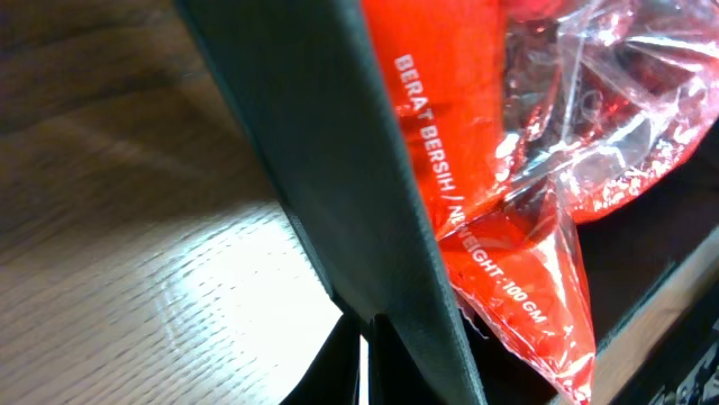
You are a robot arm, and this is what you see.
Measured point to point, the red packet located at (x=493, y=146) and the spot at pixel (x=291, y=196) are 6.3 centimeters apart.
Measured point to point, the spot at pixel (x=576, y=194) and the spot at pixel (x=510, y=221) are 2.6 centimeters apart.
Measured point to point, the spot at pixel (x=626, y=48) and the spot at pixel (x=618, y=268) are 6.7 centimeters apart.
